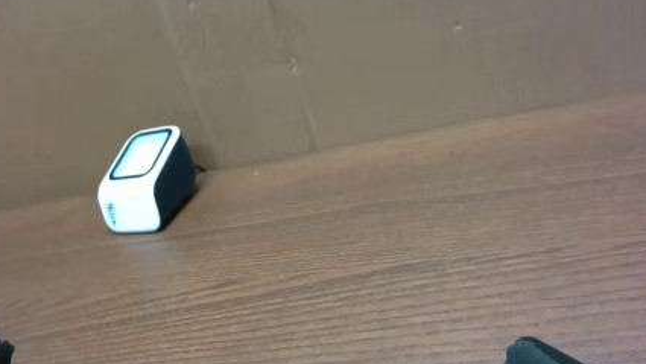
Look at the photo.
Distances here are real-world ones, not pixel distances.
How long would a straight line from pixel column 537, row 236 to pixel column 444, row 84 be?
Roughly 25 cm.
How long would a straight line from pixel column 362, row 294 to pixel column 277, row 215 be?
Roughly 17 cm.
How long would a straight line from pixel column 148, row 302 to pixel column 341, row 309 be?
Roughly 19 cm.
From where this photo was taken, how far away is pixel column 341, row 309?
Roughly 38 cm.
